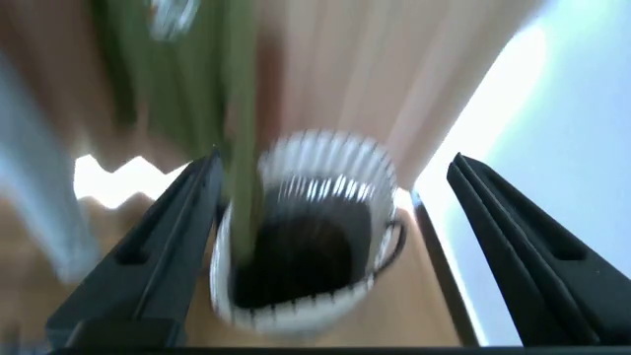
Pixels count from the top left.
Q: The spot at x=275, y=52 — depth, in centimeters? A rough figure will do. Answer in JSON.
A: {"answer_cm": 81}
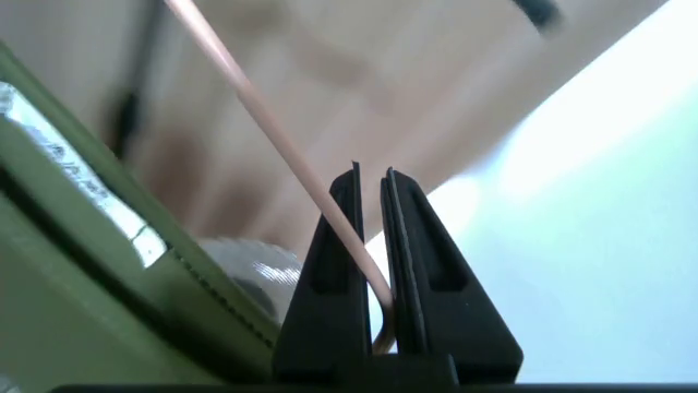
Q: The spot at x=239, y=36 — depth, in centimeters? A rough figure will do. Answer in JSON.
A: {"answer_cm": 59}
